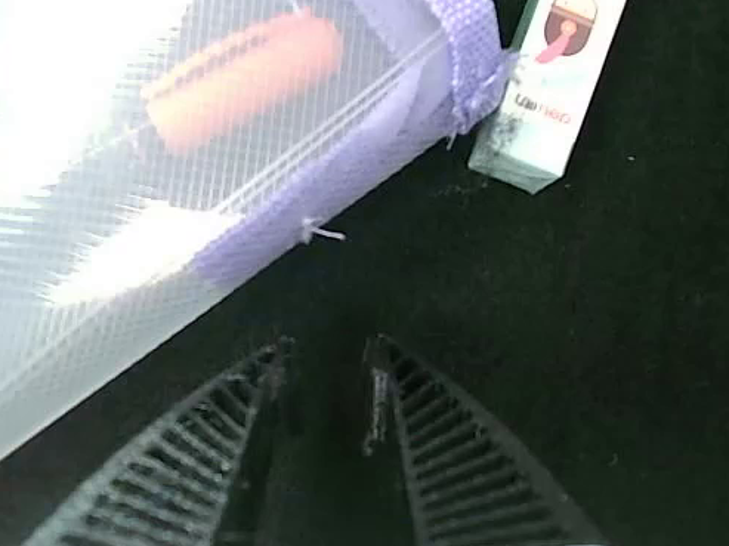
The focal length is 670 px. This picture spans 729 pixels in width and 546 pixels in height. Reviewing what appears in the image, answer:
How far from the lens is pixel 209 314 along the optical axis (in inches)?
5.59

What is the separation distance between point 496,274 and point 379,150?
38mm

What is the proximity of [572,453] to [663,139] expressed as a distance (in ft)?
0.230

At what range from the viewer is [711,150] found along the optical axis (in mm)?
148

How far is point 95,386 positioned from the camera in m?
0.135

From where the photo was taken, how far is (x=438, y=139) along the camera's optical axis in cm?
14.4

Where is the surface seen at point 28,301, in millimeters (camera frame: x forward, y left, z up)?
(129, 66, -5)

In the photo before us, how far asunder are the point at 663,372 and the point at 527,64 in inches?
2.75

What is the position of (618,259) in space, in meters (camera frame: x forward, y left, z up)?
(0.145, -0.054, 0.003)

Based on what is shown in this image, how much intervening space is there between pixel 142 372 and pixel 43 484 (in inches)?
1.15

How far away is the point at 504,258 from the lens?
0.472 ft

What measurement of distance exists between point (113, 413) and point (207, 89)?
6.8cm

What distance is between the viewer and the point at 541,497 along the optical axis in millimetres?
92

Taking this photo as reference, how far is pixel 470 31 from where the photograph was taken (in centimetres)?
12.3

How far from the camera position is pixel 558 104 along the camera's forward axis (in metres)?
0.133

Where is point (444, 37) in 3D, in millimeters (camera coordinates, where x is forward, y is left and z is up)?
(124, -15, 43)

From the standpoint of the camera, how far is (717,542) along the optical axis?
141 millimetres

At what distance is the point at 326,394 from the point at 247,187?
46 mm
